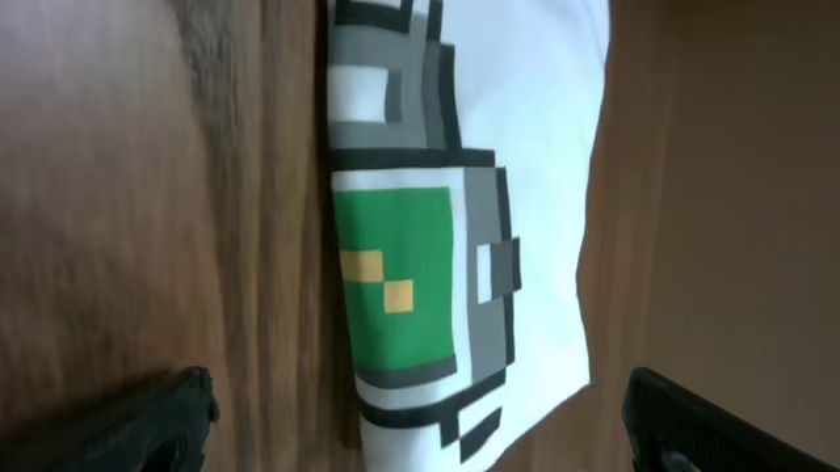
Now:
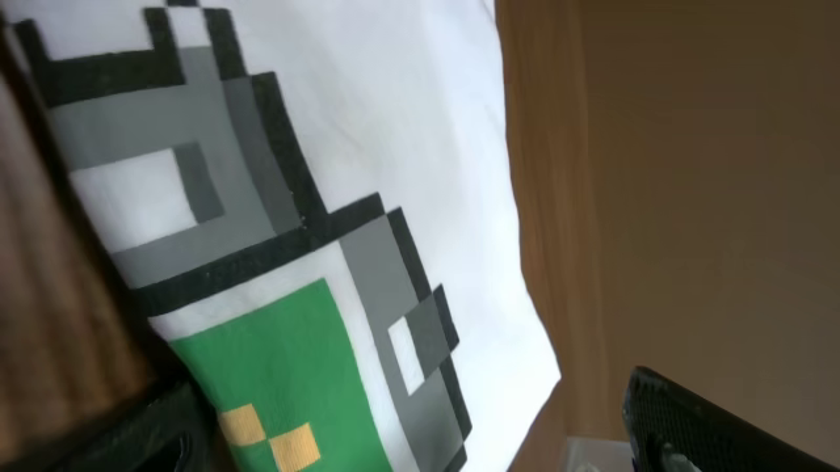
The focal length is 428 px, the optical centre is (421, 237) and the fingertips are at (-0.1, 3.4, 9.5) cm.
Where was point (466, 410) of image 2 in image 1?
[513, 344]
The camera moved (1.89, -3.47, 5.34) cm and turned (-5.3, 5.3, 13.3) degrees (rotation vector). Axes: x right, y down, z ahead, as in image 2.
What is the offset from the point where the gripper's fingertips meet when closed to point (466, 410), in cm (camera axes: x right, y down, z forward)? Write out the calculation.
Match in image 1: (513, 344)
Lens distortion: small
Without the rotation = (513, 344) rotated by (5.3, -5.3, -13.3) degrees = (488, 283)
Disparity in y = 283 - 410 = -127 px
Pixels from centre = 283 - 237 = 46 px
Depth = (focal length * move down - pixels from centre * move ahead) / disparity = (428 * (-3.47) - 46 * 5.34) / (-127) = (-1485.16 - 245.64) / (-127) = -1730.8 / (-127) = 13.6 cm
Right of the camera = (x - centre x) * depth / focal length = (466 - 421) * 13.6 / 428 = 1.4 cm
Down from the camera = (y - centre y) * depth / focal length = (410 - 237) * 13.6 / 428 = 5.5 cm
Offset = (right, down, depth) - fingertips = (1.4, 5.5, 13.6) - (-0.1, 3.4, 9.5) = (1.5, 2.1, 4.1) cm
Would closing now pinch that exact spot? no
